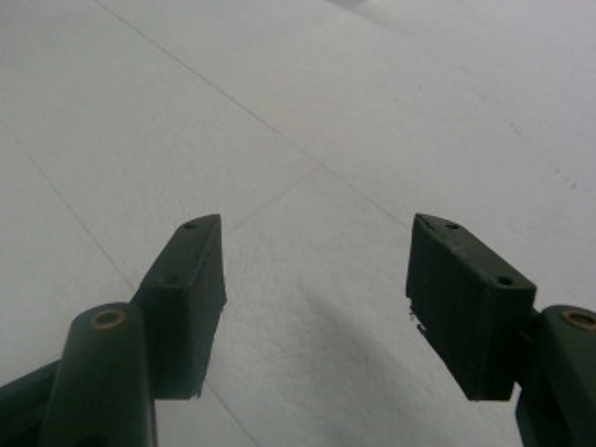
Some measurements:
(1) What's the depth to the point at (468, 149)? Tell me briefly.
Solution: Seen from the camera, the point at (468, 149) lies at a depth of 0.189 m.
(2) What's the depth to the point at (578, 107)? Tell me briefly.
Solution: Seen from the camera, the point at (578, 107) lies at a depth of 0.210 m.
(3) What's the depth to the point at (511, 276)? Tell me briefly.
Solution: Seen from the camera, the point at (511, 276) lies at a depth of 0.072 m.
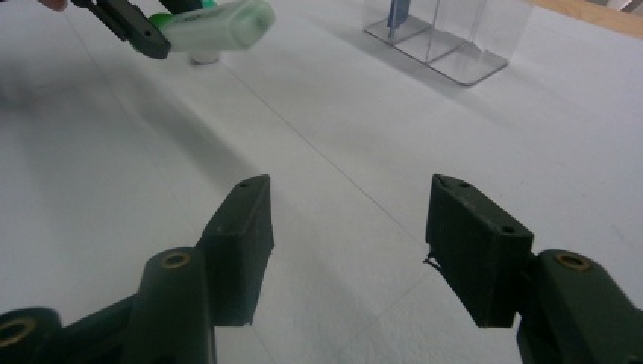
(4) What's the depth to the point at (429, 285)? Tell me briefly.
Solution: Seen from the camera, the point at (429, 285) lies at a depth of 0.161 m.
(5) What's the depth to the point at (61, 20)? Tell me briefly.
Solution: Seen from the camera, the point at (61, 20) lies at a depth of 0.361 m.
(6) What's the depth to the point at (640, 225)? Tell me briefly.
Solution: Seen from the camera, the point at (640, 225) lies at a depth of 0.176 m.
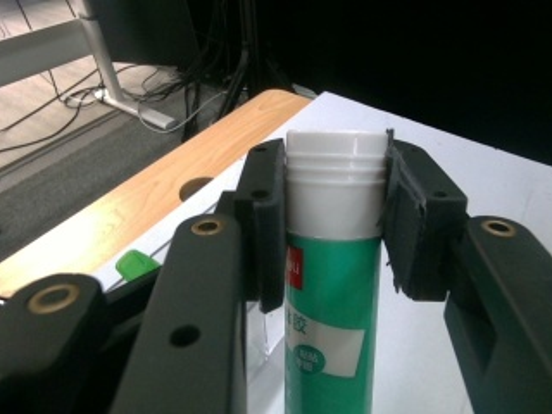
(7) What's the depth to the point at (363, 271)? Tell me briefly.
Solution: Seen from the camera, the point at (363, 271) lies at a depth of 0.100 m.
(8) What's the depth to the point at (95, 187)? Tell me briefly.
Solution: Seen from the camera, the point at (95, 187) lies at a depth of 1.392 m.
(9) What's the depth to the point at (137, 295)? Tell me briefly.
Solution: Seen from the camera, the point at (137, 295) lies at a depth of 0.078 m.
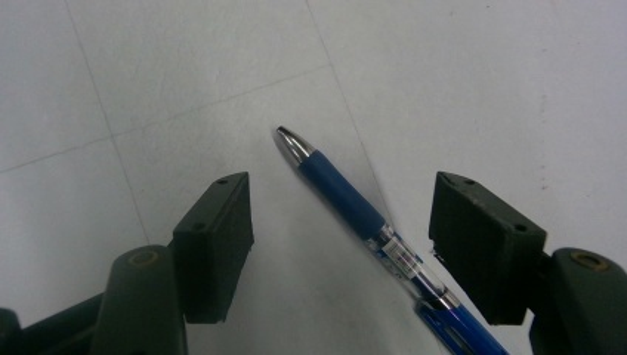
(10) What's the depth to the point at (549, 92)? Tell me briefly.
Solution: Seen from the camera, the point at (549, 92) lies at a depth of 0.145 m.
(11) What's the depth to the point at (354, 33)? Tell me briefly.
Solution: Seen from the camera, the point at (354, 33) lies at a depth of 0.138 m.
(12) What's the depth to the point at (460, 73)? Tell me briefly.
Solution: Seen from the camera, the point at (460, 73) lies at a depth of 0.141 m.
